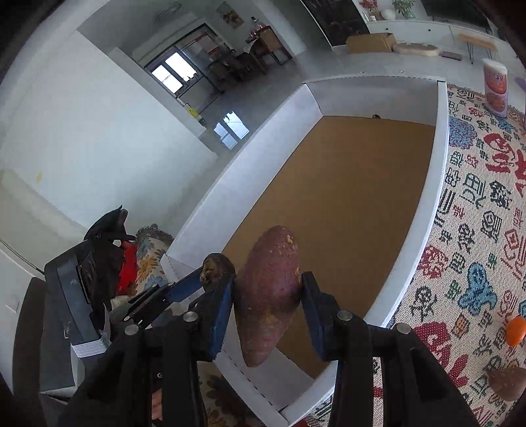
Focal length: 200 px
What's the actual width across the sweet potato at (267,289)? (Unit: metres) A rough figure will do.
~0.04 m
